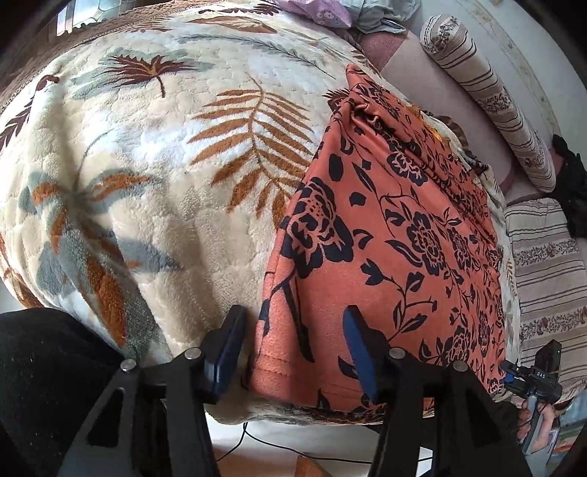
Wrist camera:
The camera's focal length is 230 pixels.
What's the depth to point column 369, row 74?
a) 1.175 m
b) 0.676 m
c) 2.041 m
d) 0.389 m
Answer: d
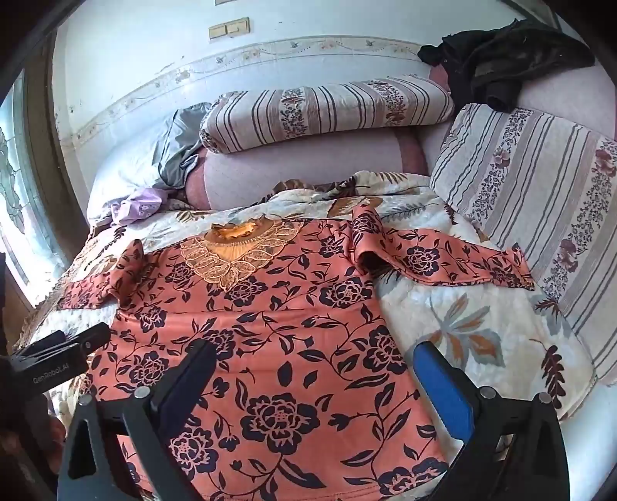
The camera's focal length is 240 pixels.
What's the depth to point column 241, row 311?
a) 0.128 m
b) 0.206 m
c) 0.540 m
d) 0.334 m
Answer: d
